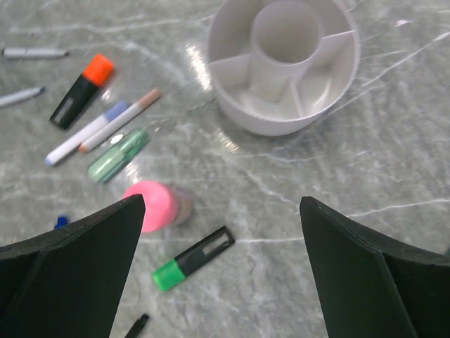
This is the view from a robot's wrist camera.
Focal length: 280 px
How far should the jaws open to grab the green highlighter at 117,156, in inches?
1.0in or so.

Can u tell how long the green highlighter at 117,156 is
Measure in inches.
Roughly 3.5in at its longest.

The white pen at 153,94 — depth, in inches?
Looks like 13.8in.

